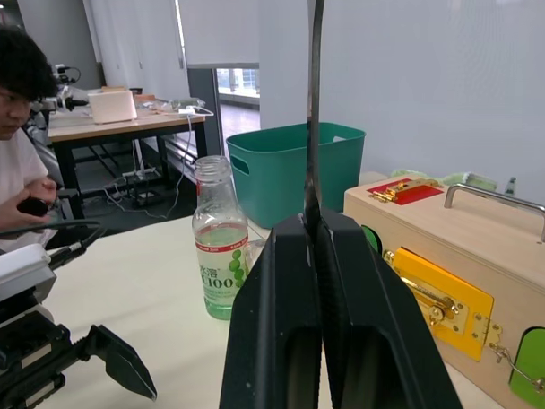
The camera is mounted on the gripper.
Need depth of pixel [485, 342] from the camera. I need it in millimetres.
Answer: 304 mm
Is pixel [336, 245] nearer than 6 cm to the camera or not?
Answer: no
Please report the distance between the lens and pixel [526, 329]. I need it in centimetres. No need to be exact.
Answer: 27 cm
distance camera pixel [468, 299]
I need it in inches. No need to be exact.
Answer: 12 in
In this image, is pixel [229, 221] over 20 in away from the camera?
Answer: no
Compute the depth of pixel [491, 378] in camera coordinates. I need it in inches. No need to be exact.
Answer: 12 in
